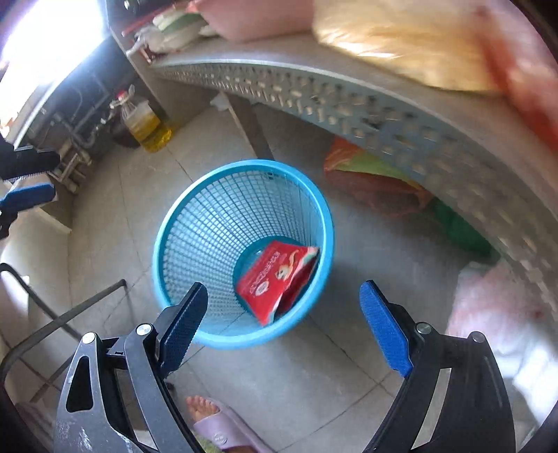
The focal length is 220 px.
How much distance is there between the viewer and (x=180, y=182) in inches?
25.50

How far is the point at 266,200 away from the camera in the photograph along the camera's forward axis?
1.165ft

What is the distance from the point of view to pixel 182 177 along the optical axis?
25.82 inches

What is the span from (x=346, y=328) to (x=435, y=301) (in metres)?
0.192

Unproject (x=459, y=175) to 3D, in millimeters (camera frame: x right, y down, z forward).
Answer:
(90, -29, 83)

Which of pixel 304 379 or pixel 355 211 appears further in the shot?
pixel 355 211

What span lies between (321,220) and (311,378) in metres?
0.312

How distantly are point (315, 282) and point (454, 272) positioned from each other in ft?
1.159

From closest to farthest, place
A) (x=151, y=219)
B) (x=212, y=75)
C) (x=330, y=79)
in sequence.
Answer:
(x=330, y=79) < (x=212, y=75) < (x=151, y=219)

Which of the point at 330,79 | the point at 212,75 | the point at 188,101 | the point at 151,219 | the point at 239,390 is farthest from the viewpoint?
the point at 188,101

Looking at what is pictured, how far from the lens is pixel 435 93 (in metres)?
0.084

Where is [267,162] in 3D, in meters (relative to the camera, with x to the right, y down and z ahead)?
(-0.029, -0.098, 0.290)

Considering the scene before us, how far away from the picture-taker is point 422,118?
0.269 ft

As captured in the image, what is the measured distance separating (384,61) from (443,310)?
0.435 metres

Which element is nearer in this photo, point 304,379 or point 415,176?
point 415,176

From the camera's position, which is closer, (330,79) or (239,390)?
(330,79)

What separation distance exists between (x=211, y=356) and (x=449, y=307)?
51.7cm

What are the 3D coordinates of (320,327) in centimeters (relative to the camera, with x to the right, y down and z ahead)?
(6.3, 18.6, 38.2)

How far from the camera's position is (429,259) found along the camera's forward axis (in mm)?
373

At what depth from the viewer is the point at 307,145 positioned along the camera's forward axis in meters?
0.572

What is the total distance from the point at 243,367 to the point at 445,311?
43.2 centimetres

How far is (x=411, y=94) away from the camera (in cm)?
8.6

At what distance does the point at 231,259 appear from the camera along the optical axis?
0.397 metres
